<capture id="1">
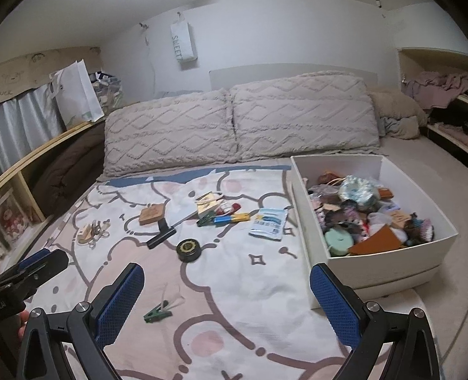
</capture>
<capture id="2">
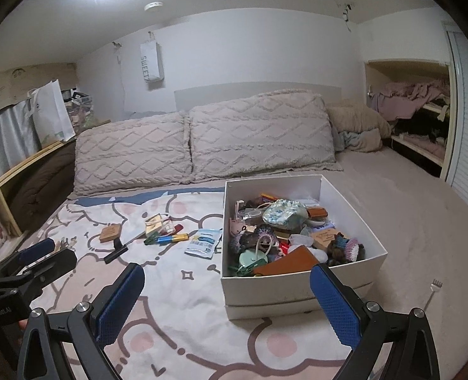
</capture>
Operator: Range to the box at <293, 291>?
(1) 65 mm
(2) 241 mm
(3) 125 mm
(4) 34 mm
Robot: (2) 241 mm
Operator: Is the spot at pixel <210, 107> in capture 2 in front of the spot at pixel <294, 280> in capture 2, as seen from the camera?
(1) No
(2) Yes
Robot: (1) No
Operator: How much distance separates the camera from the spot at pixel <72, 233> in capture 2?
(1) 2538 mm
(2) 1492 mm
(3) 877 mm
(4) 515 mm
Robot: (4) 515 mm
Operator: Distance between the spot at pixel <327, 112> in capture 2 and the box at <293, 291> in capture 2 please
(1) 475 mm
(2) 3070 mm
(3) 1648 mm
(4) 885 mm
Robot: (4) 885 mm
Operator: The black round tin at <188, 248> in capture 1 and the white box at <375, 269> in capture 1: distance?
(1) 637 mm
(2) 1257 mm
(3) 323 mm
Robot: (3) 323 mm
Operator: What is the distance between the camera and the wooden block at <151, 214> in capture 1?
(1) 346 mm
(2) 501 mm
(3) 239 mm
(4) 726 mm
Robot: (2) 501 mm
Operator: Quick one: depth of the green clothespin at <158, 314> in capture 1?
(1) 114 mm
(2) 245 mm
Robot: (2) 245 mm
